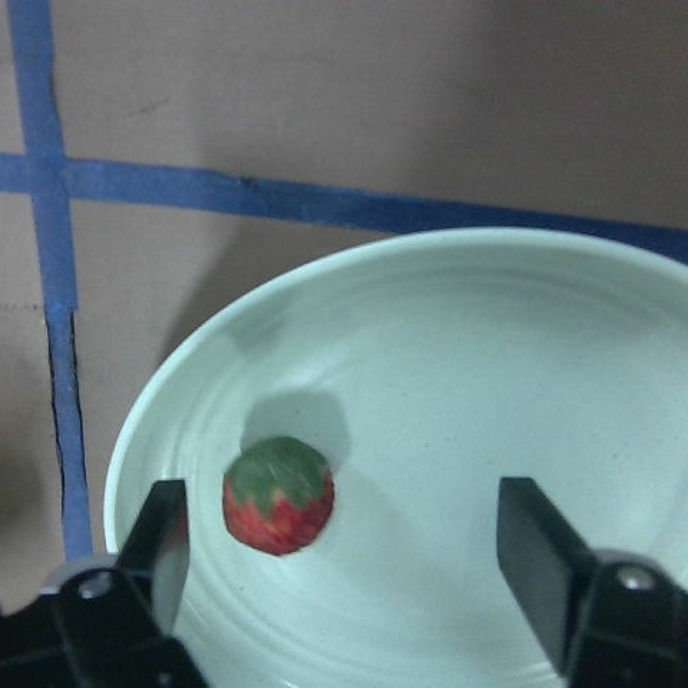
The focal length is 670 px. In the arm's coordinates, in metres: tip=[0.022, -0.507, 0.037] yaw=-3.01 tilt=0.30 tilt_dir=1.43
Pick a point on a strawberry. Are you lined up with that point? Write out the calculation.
Strawberry: pixel (278, 488)
Spot straight below the gripper: (347, 424)
Offset right in the image: about -0.018 m
Offset up in the image: about -0.005 m
Image right, in the arm's axes = (cos(yaw), sin(yaw)) = (cos(-3.01), sin(-3.01)) = (-0.991, -0.131)
Image up, in the arm's axes = (-sin(yaw), cos(yaw)) = (0.131, -0.991)
Move = offset right * image right + offset up * image up = -0.018 * (-0.991, -0.131) + (-0.005) * (0.131, -0.991) = (0.017, 0.007) m
Target = tip + move = (0.022, -0.507) + (0.017, 0.007) = (0.039, -0.500) m
Distance to move = sqrt(0.017^2 + 0.007^2) = 0.018 m
Lined up (within 0.02 m)? 0.018 < 0.02, so yes
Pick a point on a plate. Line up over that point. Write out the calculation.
Plate: pixel (445, 361)
Spot straight below the gripper: (347, 424)
Offset right in the image: about 0.024 m
Offset up in the image: about 0.022 m
Image right, in the arm's axes = (cos(yaw), sin(yaw)) = (cos(-3.01), sin(-3.01)) = (-0.991, -0.131)
Image up, in the arm's axes = (-sin(yaw), cos(yaw)) = (0.131, -0.991)
Move = offset right * image right + offset up * image up = 0.024 * (-0.991, -0.131) + 0.022 * (0.131, -0.991) = (-0.021, -0.025) m
Target = tip + move = (0.022, -0.507) + (-0.021, -0.025) = (0.001, -0.532) m
Distance to move = sqrt((-0.021)^2 + (-0.025)^2) = 0.033 m
Lined up already (within 0.02 m)? 0.033 >= 0.02, so no
